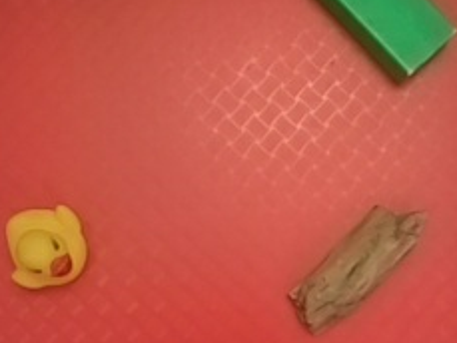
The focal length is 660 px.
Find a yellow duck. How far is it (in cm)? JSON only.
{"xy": [46, 246], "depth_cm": 26.3}
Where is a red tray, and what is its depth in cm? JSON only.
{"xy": [158, 64], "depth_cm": 27.4}
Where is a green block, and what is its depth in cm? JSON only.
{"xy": [382, 2], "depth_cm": 26.8}
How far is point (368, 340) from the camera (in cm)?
27.0
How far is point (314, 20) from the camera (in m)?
0.277
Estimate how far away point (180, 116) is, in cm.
27.3
